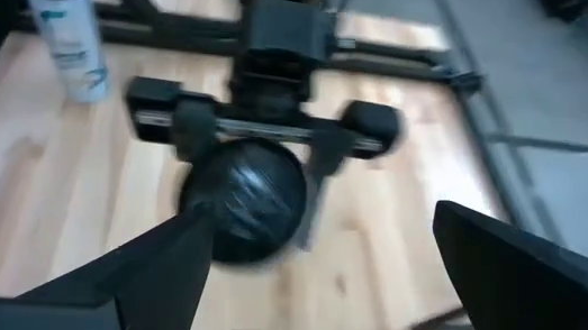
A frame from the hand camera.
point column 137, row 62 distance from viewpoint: 536 millimeters
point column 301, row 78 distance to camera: 236 millimeters
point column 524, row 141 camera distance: 1917 millimeters
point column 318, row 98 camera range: 579 millimeters
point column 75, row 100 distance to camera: 478 millimeters
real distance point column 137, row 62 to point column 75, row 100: 105 millimeters
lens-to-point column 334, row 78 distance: 614 millimeters
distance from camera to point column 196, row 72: 551 millimeters
